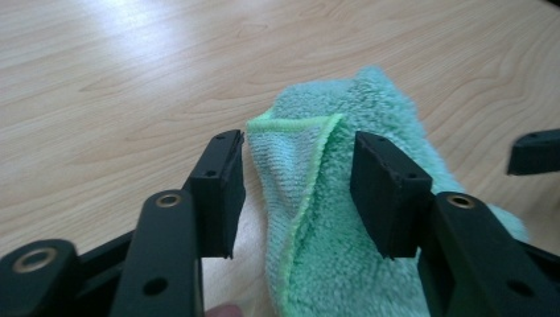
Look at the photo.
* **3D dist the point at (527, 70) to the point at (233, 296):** 12.6 in
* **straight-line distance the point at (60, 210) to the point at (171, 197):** 4.6 in
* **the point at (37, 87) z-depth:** 7.6 in
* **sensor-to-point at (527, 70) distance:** 10.4 in
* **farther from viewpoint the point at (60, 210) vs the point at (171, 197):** the point at (60, 210)
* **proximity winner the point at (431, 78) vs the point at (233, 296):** the point at (233, 296)
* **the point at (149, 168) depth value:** 6.7 in
